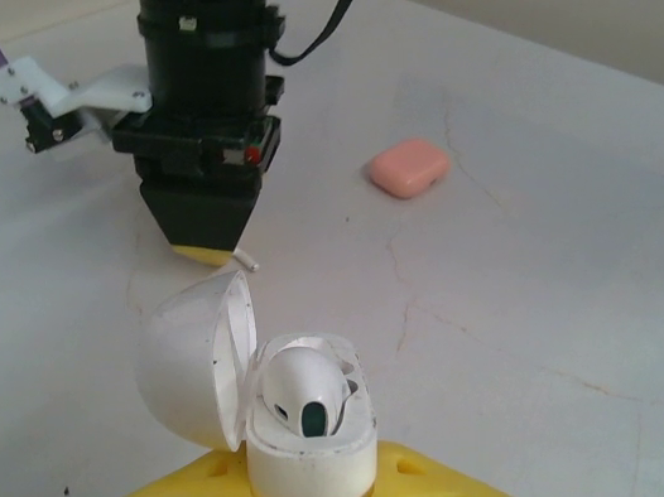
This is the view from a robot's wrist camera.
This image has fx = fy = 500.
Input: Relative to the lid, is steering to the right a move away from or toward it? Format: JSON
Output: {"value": "away from"}
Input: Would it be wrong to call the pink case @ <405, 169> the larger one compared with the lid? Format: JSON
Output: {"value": "no"}
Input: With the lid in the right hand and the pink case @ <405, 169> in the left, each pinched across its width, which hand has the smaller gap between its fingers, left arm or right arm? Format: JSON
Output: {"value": "right arm"}
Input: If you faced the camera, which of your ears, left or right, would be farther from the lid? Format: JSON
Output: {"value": "left"}
